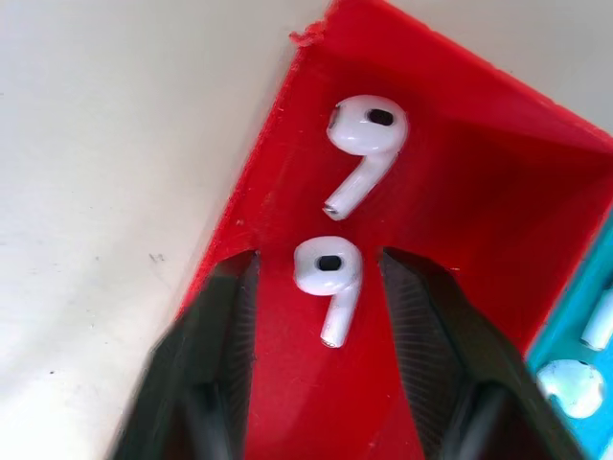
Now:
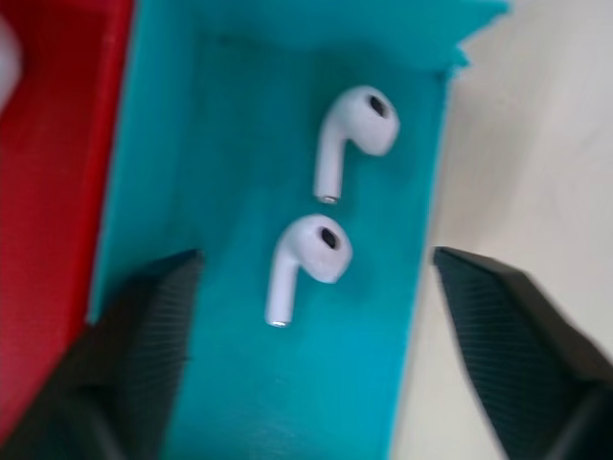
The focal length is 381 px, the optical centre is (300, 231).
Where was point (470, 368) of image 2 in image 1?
on the gripper
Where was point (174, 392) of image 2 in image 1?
on the gripper
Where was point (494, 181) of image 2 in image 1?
out of view
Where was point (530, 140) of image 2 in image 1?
out of view
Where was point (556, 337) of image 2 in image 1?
on the gripper
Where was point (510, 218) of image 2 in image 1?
out of view
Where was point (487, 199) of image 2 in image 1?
out of view
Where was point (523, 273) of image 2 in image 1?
on the gripper
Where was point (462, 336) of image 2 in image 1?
on the gripper
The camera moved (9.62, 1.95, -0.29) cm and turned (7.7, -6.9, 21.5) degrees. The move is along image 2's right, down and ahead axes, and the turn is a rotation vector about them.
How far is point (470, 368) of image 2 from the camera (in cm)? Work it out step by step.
Same point in image 1: it moves with the camera, so can't triangulate
Depth by eye ≈ 8.3 cm
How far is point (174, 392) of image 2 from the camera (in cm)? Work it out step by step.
Same point in image 1: it moves with the camera, so can't triangulate
Depth by eye ≈ 7.8 cm
